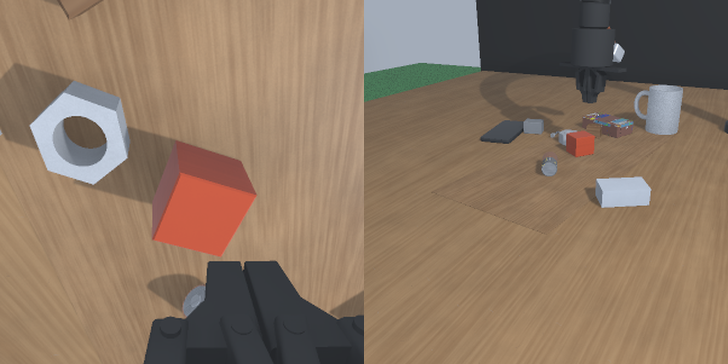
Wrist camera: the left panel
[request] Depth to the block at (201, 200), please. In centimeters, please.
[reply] Around 15.0 centimeters
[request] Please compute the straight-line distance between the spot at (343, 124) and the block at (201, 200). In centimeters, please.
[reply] Around 8.6 centimeters
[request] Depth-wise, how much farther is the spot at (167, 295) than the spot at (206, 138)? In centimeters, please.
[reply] Around 5.7 centimeters
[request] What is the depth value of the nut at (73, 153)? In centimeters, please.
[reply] Around 16.2 centimeters
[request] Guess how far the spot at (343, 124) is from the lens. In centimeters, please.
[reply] Around 17.6 centimeters
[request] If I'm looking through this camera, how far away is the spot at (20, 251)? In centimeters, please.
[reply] Around 20.4 centimeters
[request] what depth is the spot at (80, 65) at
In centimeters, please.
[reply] Around 15.4 centimeters
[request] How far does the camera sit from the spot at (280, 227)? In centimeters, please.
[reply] Around 20.7 centimeters
